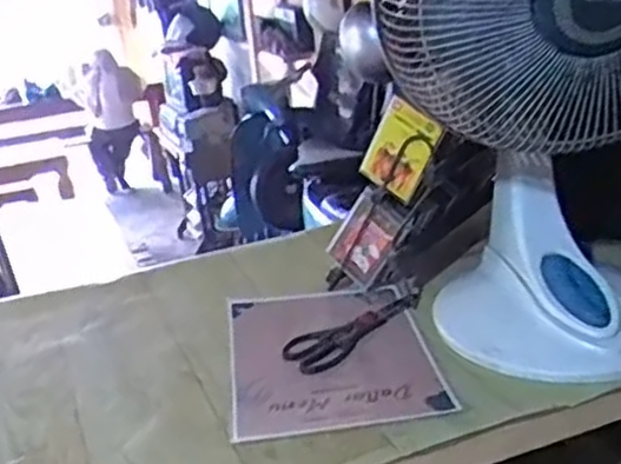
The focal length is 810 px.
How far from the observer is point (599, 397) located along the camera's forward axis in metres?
0.767

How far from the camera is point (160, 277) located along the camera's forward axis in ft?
3.731

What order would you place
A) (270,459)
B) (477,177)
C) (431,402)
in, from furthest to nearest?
1. (477,177)
2. (431,402)
3. (270,459)

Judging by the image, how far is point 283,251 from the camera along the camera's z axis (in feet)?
3.780

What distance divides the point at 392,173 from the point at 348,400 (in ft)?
0.896

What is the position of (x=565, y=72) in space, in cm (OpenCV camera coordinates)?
(22.9, -14.4, 72.8)

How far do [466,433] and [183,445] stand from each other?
25.7 centimetres

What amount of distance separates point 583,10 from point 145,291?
2.185ft

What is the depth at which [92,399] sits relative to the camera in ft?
2.708

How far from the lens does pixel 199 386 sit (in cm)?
83.1

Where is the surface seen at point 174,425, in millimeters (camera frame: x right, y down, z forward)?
(-129, 185, 766)

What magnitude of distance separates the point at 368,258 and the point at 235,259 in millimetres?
274

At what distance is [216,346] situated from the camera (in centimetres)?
91.8

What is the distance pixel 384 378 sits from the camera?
82.3 centimetres

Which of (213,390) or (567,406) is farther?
(213,390)

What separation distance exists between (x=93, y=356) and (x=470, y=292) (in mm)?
439

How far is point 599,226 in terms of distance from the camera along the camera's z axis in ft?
3.748

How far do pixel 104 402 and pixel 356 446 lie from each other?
0.276 m

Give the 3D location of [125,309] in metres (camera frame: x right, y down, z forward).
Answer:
(-0.236, 0.099, 1.028)

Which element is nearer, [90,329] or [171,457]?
[171,457]

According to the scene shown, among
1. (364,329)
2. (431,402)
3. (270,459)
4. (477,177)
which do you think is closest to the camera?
(270,459)

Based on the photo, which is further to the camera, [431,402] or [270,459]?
[431,402]

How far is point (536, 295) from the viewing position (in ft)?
2.777
